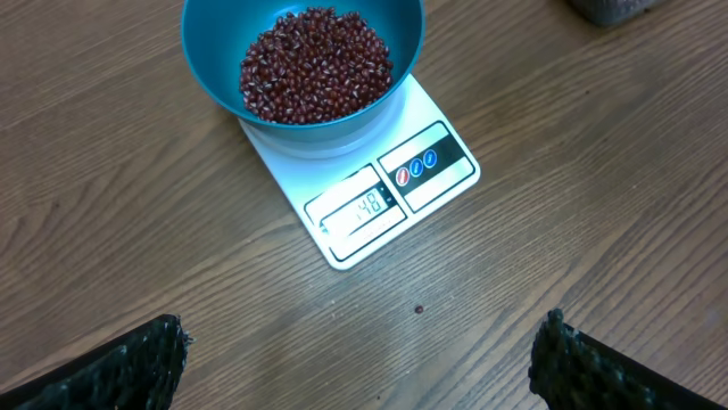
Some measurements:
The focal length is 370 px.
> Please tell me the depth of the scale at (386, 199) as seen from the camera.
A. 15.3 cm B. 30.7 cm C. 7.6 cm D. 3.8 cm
B.
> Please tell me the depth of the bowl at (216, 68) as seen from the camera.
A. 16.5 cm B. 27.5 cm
B.
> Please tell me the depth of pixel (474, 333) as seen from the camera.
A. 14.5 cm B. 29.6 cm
B.
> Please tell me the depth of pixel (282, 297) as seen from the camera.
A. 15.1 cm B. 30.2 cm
B.
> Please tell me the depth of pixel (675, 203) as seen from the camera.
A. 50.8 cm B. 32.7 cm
B.
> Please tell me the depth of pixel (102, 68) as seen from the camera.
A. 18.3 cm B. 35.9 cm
B.
